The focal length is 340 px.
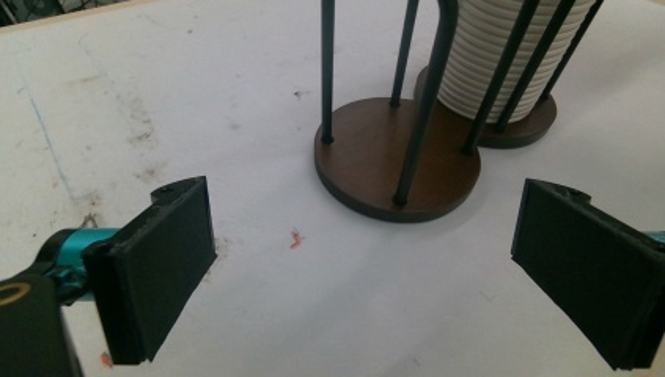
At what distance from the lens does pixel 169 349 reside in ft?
0.49

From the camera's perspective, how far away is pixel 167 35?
1.095 feet

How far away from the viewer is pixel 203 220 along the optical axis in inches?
3.65

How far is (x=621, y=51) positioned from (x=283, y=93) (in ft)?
1.15

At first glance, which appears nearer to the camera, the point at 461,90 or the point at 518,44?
the point at 518,44

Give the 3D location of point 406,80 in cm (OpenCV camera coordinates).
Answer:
(6.4, -9.3, 29.5)

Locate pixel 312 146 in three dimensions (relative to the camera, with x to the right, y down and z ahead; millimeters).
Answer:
(-14, -29, 236)

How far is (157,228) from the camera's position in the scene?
0.07 meters

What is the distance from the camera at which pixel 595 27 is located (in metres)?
0.39

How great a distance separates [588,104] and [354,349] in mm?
283

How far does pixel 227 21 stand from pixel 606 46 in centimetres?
39.8

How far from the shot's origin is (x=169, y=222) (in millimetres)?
76

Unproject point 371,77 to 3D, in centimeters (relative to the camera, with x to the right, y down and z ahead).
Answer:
(3.4, -9.6, 29.6)

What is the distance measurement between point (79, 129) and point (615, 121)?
15.95 inches

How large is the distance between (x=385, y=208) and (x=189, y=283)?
0.12 m

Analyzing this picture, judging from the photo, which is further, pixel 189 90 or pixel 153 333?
pixel 189 90

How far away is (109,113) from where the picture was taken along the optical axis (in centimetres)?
25.2

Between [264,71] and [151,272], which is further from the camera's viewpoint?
[264,71]

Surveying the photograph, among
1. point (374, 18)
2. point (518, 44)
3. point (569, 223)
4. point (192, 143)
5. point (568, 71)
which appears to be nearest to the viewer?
point (569, 223)

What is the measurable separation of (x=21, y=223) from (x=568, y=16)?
322 millimetres

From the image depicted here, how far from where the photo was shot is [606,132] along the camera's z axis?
26.0cm

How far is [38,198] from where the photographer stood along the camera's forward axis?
199 millimetres

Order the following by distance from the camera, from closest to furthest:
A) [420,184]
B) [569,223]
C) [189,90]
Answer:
[569,223]
[420,184]
[189,90]
